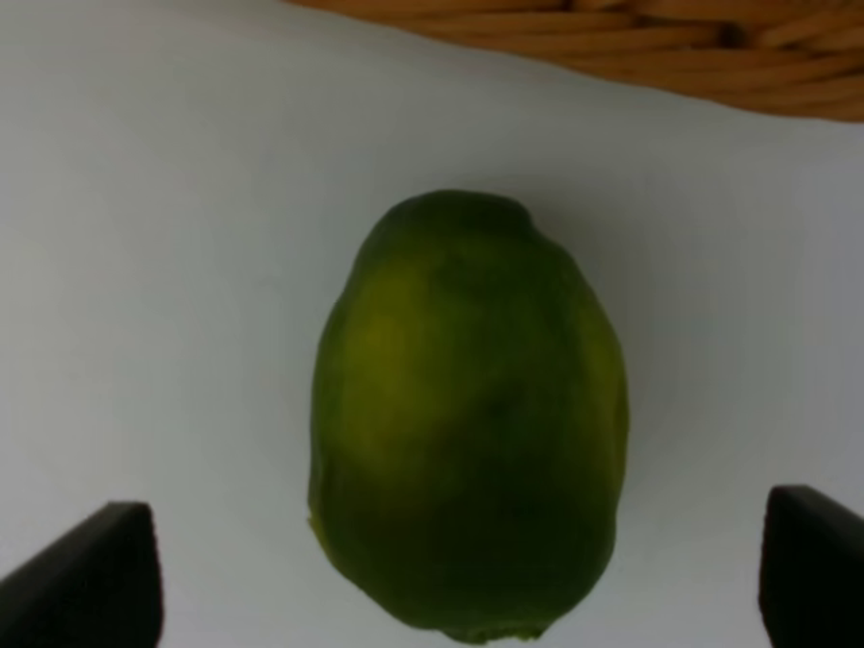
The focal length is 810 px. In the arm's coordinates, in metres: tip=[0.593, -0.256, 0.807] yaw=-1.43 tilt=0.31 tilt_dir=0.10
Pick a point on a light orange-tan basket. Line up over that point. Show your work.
Light orange-tan basket: pixel (778, 57)
Where the gripper would land: (457, 507)
Offset right in the picture ≈ 0.048 m
Offset up in the picture ≈ 0.071 m
Picture right, in the arm's axes = (cos(yaw), sin(yaw)) = (cos(-1.43), sin(-1.43)) = (0.140, -0.990)
Picture up, in the arm's axes = (-sin(yaw), cos(yaw)) = (0.990, 0.140)
Move = offset right × picture right + offset up × picture up = 0.048 × (0.140, -0.990) + 0.071 × (0.990, 0.140) = (0.077, -0.038) m
Target = tip + move = (0.593, -0.256) + (0.077, -0.038) = (0.670, -0.294) m
Distance to move = √(0.077² + (-0.038)²) = 0.086 m
Lined up before moving (within 0.02 m)? 0.086 ≥ 0.02, so no
